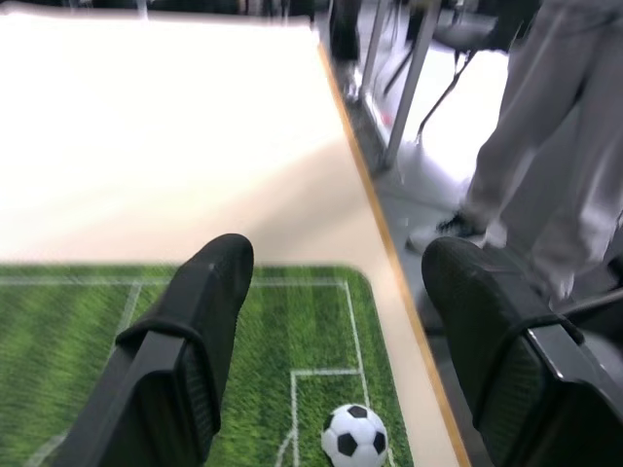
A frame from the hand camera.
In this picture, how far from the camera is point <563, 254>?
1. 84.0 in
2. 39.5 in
2
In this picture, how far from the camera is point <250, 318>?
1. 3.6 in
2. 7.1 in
2
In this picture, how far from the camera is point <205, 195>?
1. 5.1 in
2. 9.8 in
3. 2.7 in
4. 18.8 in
2
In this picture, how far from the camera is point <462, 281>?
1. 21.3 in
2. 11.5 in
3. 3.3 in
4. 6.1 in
3
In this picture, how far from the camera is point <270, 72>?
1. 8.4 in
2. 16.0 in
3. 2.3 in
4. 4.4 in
2
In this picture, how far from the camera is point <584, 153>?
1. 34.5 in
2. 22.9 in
1
